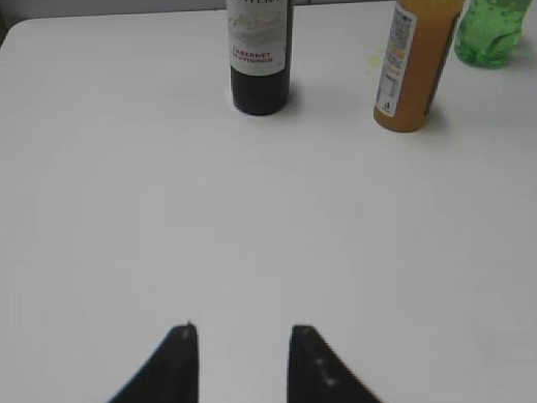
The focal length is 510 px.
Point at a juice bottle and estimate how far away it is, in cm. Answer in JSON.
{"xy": [424, 18], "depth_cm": 40.8}
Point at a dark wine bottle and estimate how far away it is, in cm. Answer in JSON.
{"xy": [259, 18], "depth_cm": 43.5}
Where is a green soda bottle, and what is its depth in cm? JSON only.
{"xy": [491, 26], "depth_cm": 51.3}
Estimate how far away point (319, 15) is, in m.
0.64
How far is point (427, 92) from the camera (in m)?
0.46
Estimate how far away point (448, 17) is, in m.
0.41
